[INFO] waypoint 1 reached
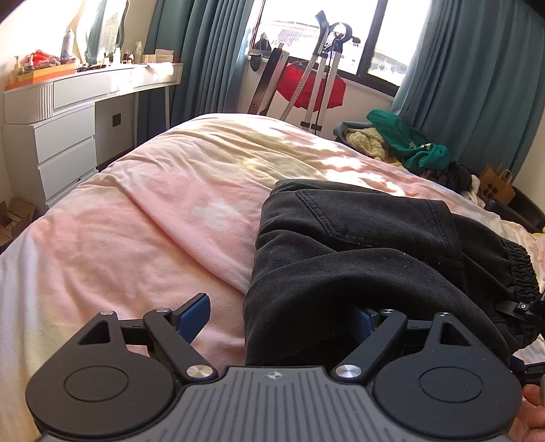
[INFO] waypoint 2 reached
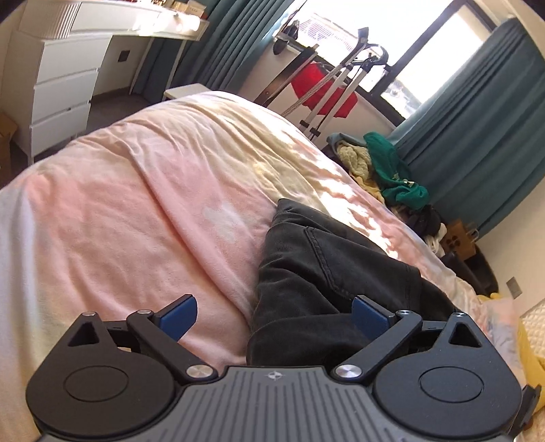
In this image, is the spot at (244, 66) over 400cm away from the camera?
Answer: no
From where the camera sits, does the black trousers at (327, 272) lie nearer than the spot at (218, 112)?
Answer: yes
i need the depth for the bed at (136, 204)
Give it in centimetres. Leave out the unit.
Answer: 23.5
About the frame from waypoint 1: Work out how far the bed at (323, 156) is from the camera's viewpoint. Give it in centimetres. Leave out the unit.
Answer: 55.4
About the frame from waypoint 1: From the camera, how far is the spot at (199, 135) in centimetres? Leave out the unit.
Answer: 47.0
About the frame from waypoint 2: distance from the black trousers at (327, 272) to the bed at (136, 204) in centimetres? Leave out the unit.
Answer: 20.8
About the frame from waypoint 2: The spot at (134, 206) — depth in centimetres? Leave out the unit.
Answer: 23.2
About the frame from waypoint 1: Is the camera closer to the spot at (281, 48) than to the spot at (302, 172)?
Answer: no
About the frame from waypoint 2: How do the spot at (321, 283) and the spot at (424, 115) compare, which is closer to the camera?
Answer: spot at (321, 283)
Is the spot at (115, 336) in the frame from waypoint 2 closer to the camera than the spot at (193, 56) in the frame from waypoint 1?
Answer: yes
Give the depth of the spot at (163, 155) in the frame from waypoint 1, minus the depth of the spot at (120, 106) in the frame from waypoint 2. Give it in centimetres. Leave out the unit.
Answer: -99.1
